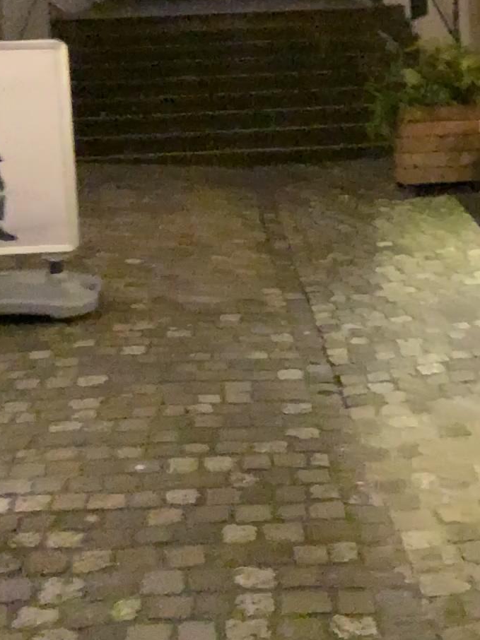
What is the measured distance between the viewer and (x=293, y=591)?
100.0 inches

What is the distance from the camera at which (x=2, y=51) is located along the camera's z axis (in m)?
4.51

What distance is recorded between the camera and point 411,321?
173 inches

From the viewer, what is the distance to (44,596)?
2524 millimetres

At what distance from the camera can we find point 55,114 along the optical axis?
4.60 meters

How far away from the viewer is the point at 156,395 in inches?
147

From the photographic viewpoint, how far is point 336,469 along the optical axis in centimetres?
315

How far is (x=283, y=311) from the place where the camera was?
4681 millimetres

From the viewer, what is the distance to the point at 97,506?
2.94 m
